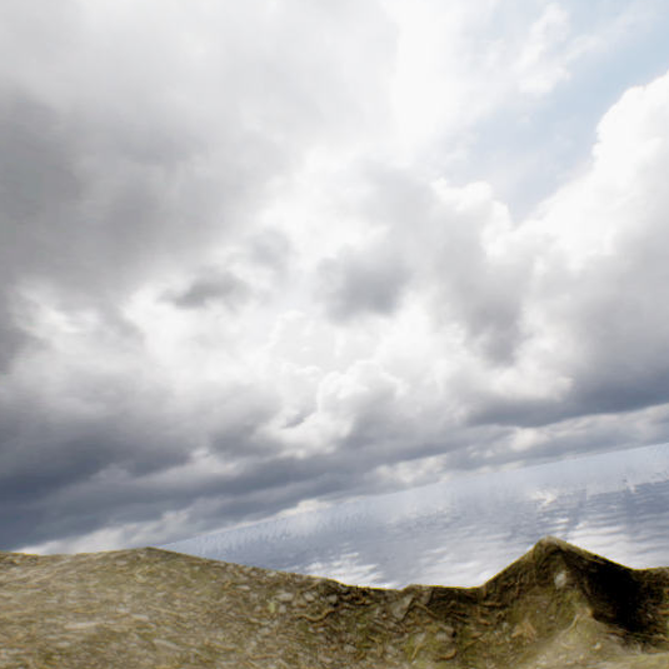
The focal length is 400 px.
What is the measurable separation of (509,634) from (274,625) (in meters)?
14.1

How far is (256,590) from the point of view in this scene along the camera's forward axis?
27.4 m

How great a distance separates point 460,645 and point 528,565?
7.11 meters

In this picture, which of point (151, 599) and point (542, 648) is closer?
point (542, 648)

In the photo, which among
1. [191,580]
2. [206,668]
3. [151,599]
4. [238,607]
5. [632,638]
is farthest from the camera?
[191,580]

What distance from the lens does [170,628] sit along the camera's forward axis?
20374 mm

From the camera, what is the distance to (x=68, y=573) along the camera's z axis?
1100 inches

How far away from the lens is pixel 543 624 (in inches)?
878

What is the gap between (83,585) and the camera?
2394 centimetres

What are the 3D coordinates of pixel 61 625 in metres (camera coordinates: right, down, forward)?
(-11.71, 12.73, 17.29)

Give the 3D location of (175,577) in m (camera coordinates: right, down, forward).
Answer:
(-11.10, 17.35, 28.07)

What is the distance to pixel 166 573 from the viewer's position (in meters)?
28.5

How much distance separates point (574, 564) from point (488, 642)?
7422 mm

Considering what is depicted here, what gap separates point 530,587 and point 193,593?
72.0 ft

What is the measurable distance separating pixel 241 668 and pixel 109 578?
13.1 metres

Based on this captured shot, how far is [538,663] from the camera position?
61.6 ft

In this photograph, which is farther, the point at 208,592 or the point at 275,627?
the point at 208,592

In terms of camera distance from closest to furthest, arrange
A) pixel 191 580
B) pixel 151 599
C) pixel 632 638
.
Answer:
pixel 632 638 → pixel 151 599 → pixel 191 580

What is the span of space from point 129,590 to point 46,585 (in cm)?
434

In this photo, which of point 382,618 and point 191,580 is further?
point 191,580

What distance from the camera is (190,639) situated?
64.7 feet

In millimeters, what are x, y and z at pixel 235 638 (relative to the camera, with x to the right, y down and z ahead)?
(-5299, 16689, 21421)

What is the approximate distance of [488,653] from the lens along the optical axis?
2238 centimetres
